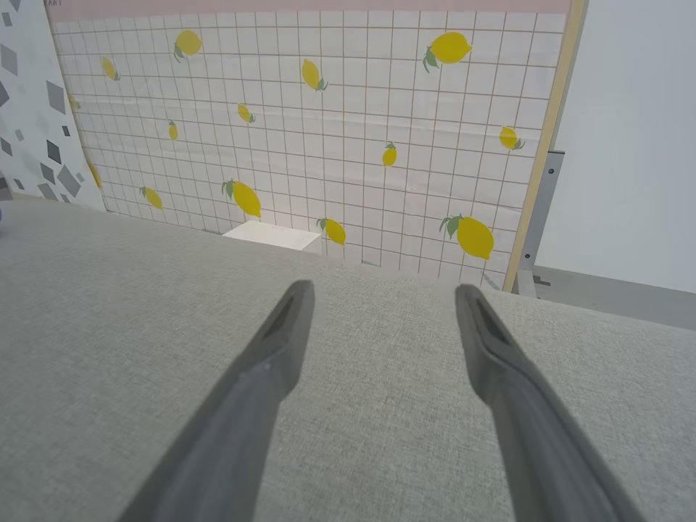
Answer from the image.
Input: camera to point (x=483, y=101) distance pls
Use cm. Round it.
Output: 64 cm
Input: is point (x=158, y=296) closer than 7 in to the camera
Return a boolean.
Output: False
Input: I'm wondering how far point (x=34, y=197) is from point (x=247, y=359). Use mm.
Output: 1746 mm
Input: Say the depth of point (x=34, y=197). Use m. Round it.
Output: 1.37 m
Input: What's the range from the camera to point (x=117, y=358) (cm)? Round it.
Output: 21 cm
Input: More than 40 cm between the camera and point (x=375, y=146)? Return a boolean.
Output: True
